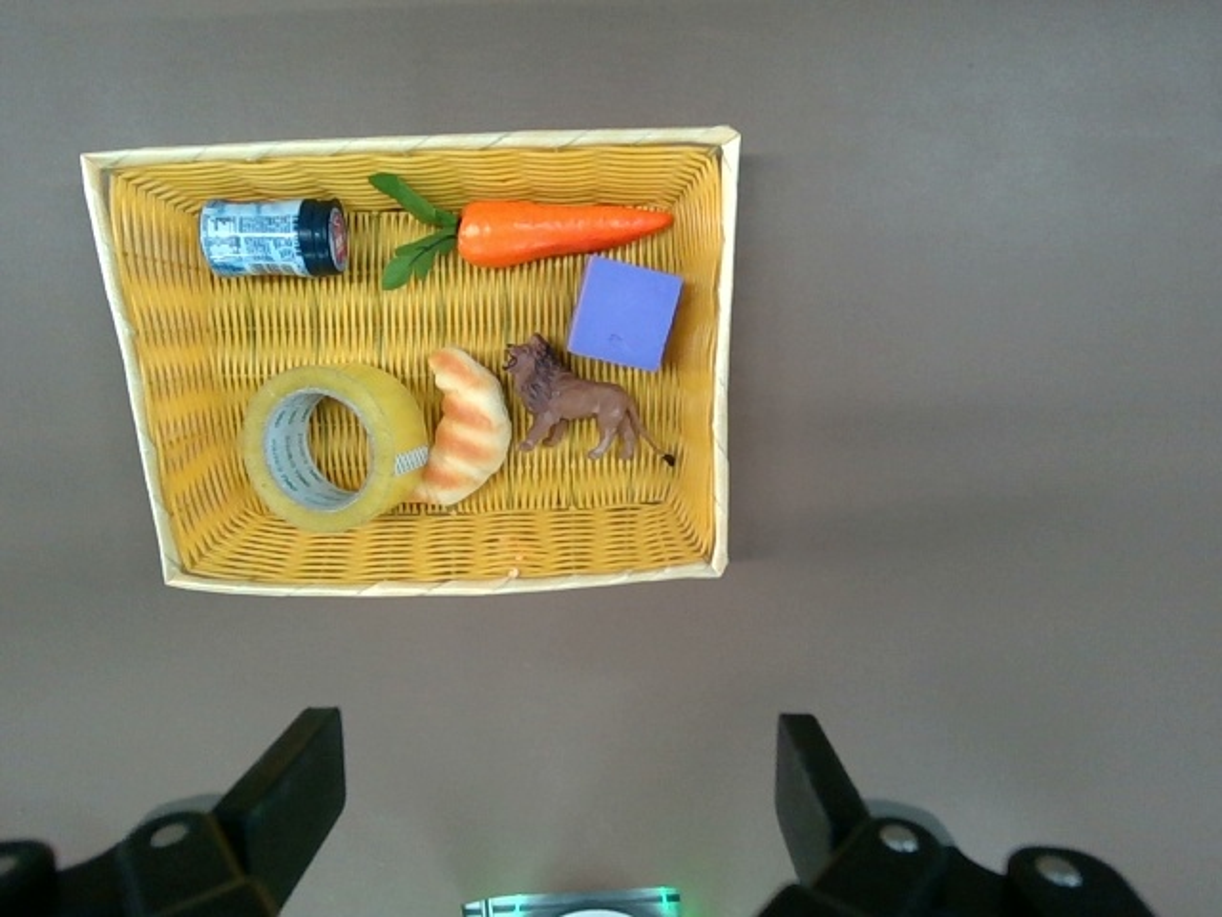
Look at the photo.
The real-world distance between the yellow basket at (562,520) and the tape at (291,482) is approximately 190 millimetres.
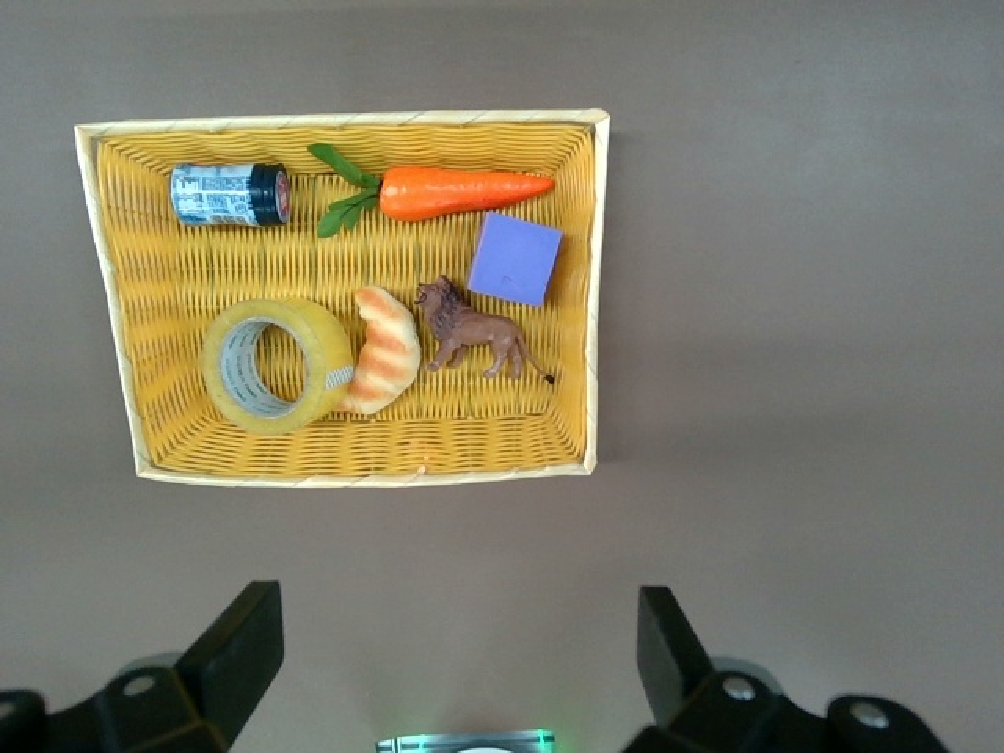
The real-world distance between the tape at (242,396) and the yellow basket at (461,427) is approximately 189 millimetres.
